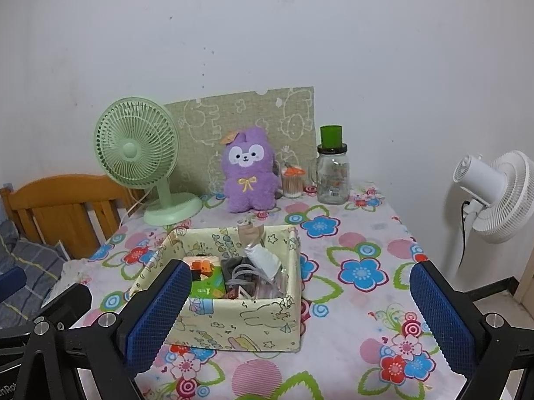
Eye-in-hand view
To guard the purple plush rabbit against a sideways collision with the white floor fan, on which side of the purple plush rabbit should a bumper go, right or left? Right.
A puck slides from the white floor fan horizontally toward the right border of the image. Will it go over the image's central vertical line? No.
